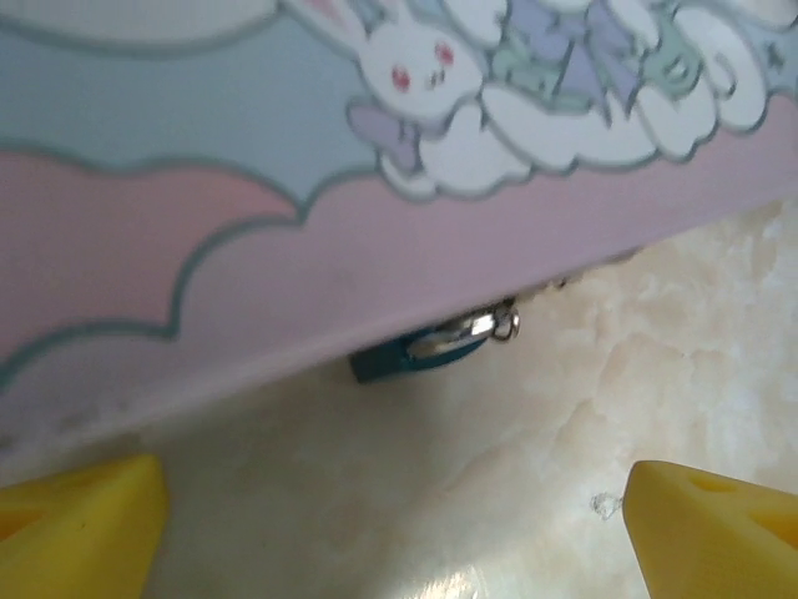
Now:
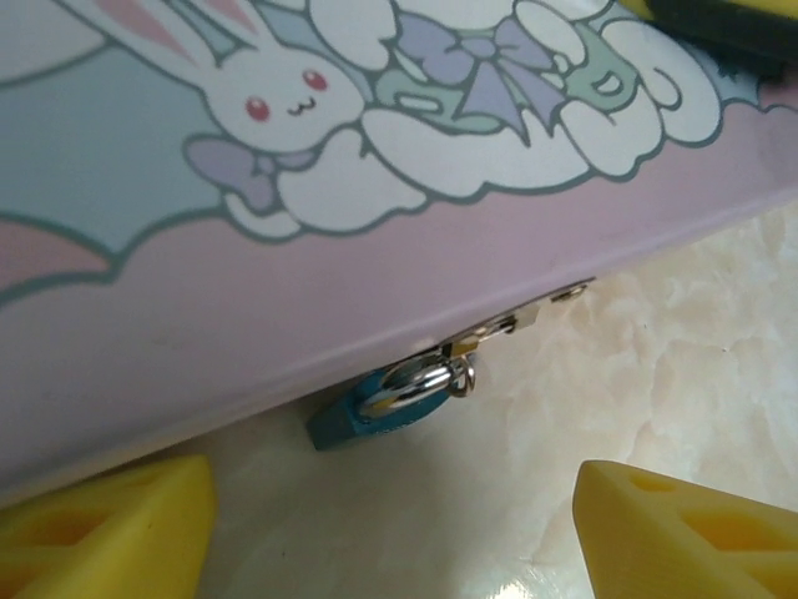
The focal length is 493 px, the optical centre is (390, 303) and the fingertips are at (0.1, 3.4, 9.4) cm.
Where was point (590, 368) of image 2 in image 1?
[546, 335]
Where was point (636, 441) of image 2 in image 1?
[574, 413]
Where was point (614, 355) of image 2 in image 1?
[573, 329]
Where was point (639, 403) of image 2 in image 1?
[585, 380]
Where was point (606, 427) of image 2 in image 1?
[548, 391]
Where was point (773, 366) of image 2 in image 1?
[728, 382]
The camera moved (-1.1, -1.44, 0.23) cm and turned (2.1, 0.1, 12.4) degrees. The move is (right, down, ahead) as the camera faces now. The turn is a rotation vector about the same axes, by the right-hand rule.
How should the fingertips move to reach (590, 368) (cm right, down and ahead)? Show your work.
In image 1: (546, 335)
Lens distortion: small
With the camera's turn undone = (546, 335) rotated by (-2.1, -0.1, -12.4) degrees = (551, 319)
Disparity in y = 319 − 368 = -49 px
Pixels from centre = 319 − 303 = 16 px
Depth = (focal length × move down − pixels from centre × move ahead) / disparity = (493 × (-1.44) − 16 × 0.23) / (-49) = (-709.92 − 3.68) / (-49) = -713.6 / (-49) = 14.6 cm
Right of the camera = (x − centre x) × depth / focal length = (590 − 390) × 14.6 / 493 = 5.9 cm
Down from the camera = (y − centre y) × depth / focal length = (368 − 303) × 14.6 / 493 = 1.9 cm
From the fingertips = (right, down, depth) − fingertips = (5.9, 1.9, 14.6) − (0.1, 3.4, 9.4) = (5.8, -1.5, 5.2) cm
If I closed now, would that point be between the fingertips? no
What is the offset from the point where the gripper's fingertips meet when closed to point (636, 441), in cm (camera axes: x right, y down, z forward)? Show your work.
In image 1: (574, 413)
Lens distortion: small
With the camera's turn undone = (574, 413) rotated by (-2.1, -0.1, -12.4) degrees = (596, 389)
Disparity in y = 389 − 441 = -52 px
Pixels from centre = 389 − 303 = 86 px
Depth = (focal length × move down − pixels from centre × move ahead) / disparity = (493 × (-1.44) − 86 × 0.23) / (-52) = (-709.92 − 19.78) / (-52) = -729.7 / (-52) = 14.0 cm
Right of the camera = (x − centre x) × depth / focal length = (636 − 390) × 14.0 / 493 = 7.0 cm
Down from the camera = (y − centre y) × depth / focal length = (441 − 303) × 14.0 / 493 = 3.9 cm
From the fingertips = (right, down, depth) − fingertips = (7.0, 3.9, 14.0) − (0.1, 3.4, 9.4) = (6.9, 0.5, 4.6) cm
If I closed now, would that point be between the fingertips? no
